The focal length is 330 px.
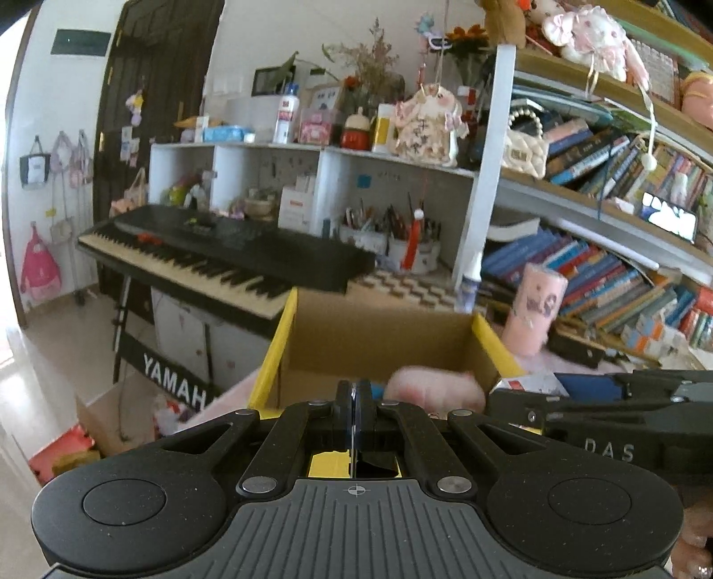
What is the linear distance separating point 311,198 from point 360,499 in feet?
2.919

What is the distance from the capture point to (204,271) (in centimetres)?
66.2

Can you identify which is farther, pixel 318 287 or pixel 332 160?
pixel 332 160

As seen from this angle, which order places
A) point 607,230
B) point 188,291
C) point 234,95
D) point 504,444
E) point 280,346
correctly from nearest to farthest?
1. point 504,444
2. point 280,346
3. point 188,291
4. point 607,230
5. point 234,95

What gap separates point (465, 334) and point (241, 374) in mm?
977

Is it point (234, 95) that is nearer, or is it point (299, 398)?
point (299, 398)

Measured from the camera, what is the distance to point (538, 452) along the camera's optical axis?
2.58 inches

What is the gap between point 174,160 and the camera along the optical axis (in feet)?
3.616

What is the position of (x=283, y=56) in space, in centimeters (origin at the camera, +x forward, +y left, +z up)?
(93.7, 27.3, 91.3)

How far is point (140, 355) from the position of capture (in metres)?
0.969

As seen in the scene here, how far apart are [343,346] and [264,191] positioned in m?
0.847

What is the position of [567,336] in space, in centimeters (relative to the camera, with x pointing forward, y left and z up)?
(56.7, -41.5, -5.8)

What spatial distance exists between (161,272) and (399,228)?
60.9 centimetres

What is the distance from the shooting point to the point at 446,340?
1.359ft

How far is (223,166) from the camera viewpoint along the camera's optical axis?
0.950 m

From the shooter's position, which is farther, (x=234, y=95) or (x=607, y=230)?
(x=234, y=95)

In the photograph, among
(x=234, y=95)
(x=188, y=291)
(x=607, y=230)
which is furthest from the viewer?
(x=234, y=95)

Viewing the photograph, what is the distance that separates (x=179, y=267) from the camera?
0.669 metres

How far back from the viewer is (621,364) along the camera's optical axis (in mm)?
589

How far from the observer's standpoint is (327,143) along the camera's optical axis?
2.550 ft

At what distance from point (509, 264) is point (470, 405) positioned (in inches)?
20.02

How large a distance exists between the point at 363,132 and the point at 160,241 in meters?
0.605

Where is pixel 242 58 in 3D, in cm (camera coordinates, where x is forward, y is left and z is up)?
(99.8, 46.6, 99.5)
